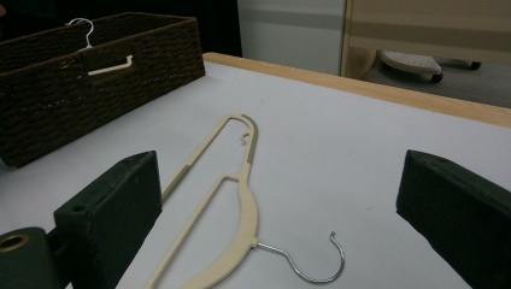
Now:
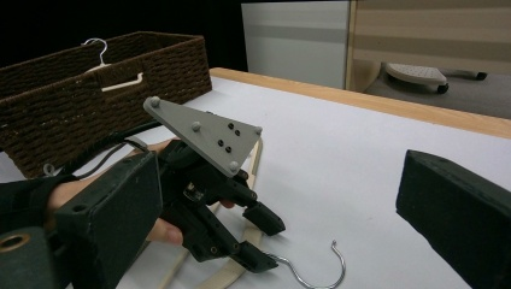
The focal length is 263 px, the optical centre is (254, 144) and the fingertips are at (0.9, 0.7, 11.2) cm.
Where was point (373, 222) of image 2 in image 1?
[372, 212]
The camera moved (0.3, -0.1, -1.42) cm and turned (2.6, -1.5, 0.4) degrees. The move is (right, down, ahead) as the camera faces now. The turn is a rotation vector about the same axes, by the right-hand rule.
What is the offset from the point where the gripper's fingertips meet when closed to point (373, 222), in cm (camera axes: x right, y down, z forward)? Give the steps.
In image 1: (372, 212)
Lens distortion: small
Without the rotation = (372, 212) rotated by (-2.6, 1.5, -0.4) degrees = (383, 225)
Shift in x = 383 - 373 = 10 px
Pixels from centre = 383 - 254 = 129 px
Depth = (focal length × move right - pixels from centre × move ahead) / shift = (263 × 0.3 - 129 × (-1.42)) / 10 = (78.9 - (-183.18)) / 10 = 262.08 / 10 = 26.2 cm
Right of the camera = (x - centre x) × depth / focal length = (373 - 254) × 26.2 / 263 = 11.9 cm
Down from the camera = (y - centre y) × depth / focal length = (222 - 144) × 26.2 / 263 = 7.8 cm
Offset = (right, down, depth) - fingertips = (11.9, 7.8, 26.2) - (0.9, 0.7, 11.2) = (11.0, 7.1, 15.0) cm
Is that point where the fingertips would close? no
